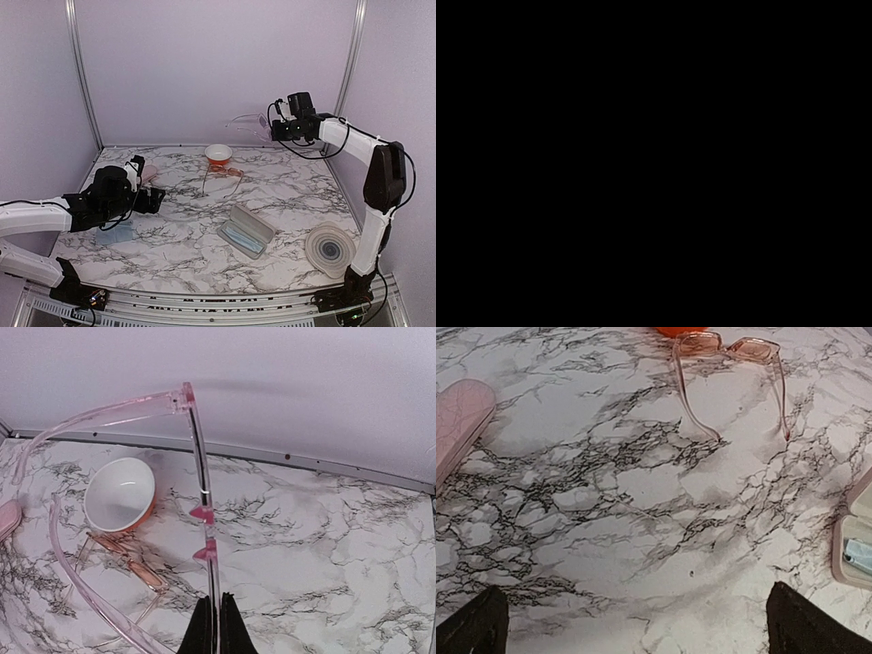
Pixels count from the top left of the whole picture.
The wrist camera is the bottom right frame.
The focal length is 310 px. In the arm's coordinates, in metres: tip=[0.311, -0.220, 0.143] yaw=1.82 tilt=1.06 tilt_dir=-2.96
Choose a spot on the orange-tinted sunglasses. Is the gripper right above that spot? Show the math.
Orange-tinted sunglasses: pixel (730, 351)
Going straight down, the gripper lands at: (616, 624)
Offset right in the picture ≈ 0.148 m
Offset up in the picture ≈ 0.328 m
Picture right, in the arm's axes = (cos(yaw), sin(yaw)) = (cos(1.82), sin(1.82)) = (-0.247, 0.969)
Picture up, in the arm's axes = (-sin(yaw), cos(yaw)) = (-0.969, -0.247)
Move = offset right × picture right + offset up × picture up = 0.148 × (-0.247, 0.969) + 0.328 × (-0.969, -0.247) = (-0.354, 0.062) m
Goal = tip + move = (0.311, -0.220) + (-0.354, 0.062) = (-0.043, -0.158) m
Length of the move = √((-0.354)² + 0.062²) = 0.359 m
Lined up (within 0.02 m)? 0.359 ≥ 0.02, so no
